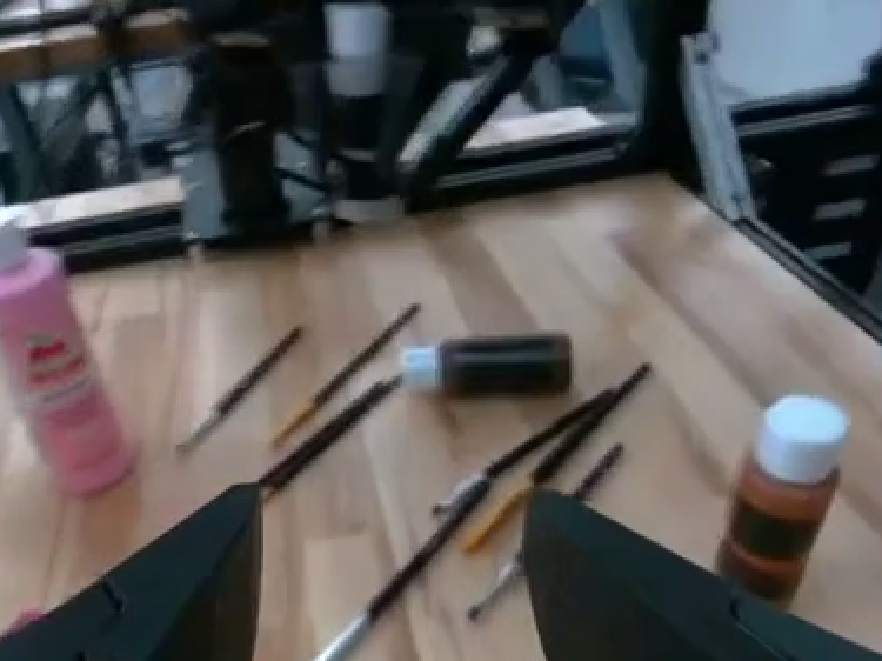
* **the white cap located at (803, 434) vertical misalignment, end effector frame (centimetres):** 4.8 down
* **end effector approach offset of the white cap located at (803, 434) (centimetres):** 15.8
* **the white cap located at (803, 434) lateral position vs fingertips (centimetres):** 16.0 to the right
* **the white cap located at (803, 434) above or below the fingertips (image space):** above
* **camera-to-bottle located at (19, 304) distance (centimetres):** 36.6
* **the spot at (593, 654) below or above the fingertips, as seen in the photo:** below
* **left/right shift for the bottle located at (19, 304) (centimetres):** 16.0 to the left
